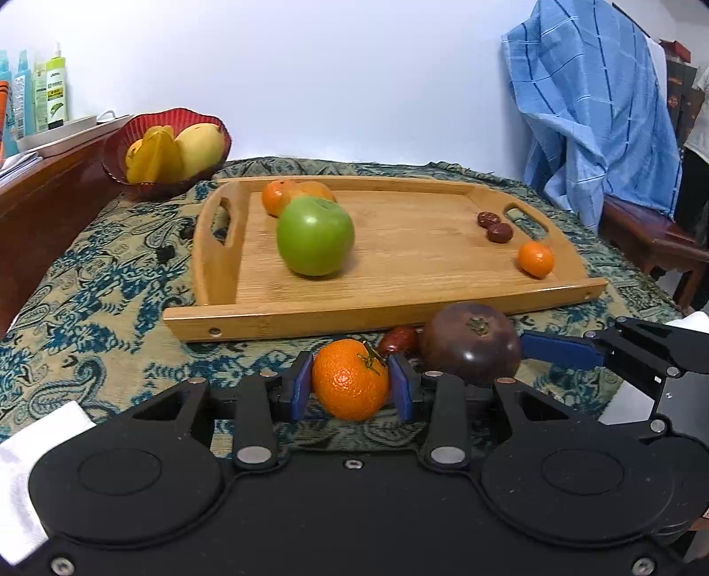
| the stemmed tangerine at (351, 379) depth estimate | 13 centimetres |
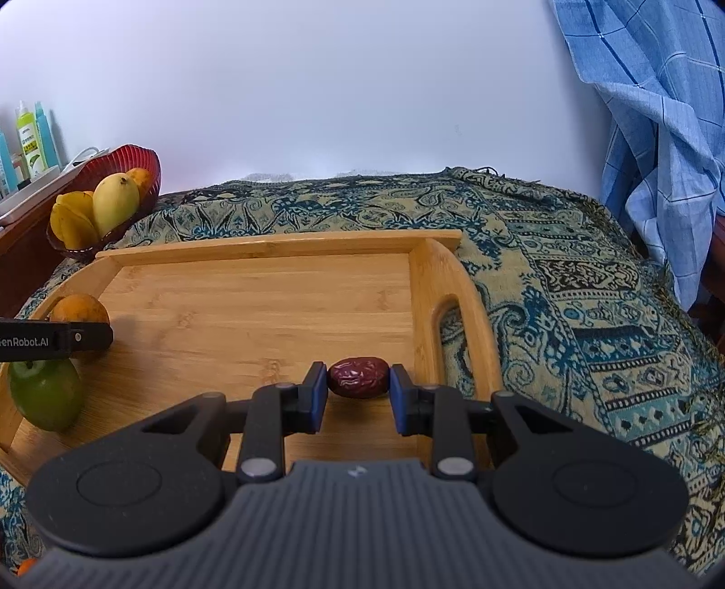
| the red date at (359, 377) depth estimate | 13 centimetres |
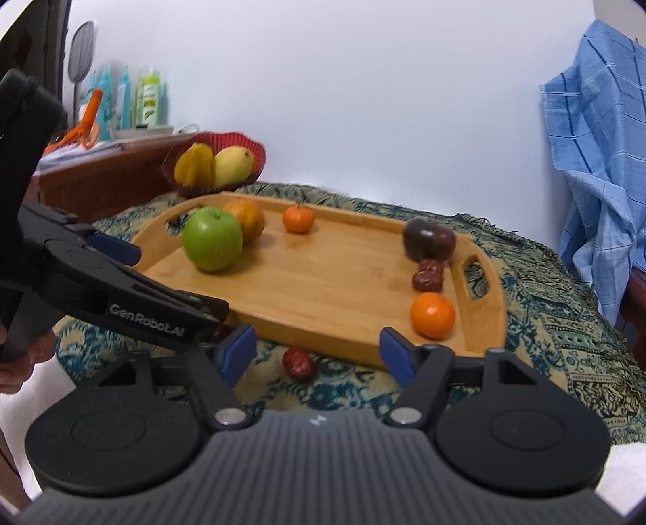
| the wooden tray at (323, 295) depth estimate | 27 centimetres |
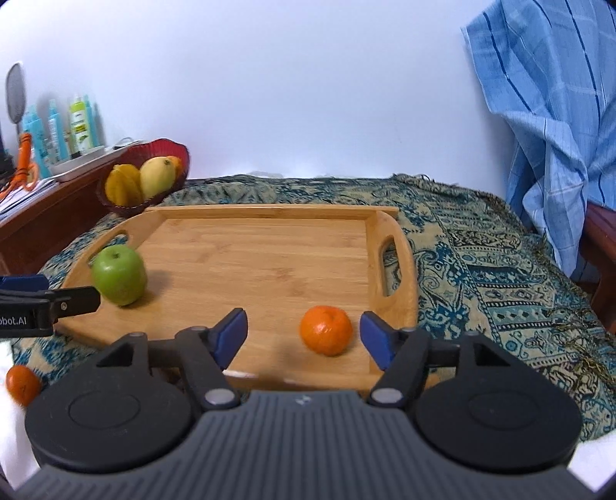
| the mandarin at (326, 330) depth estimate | 19 centimetres |
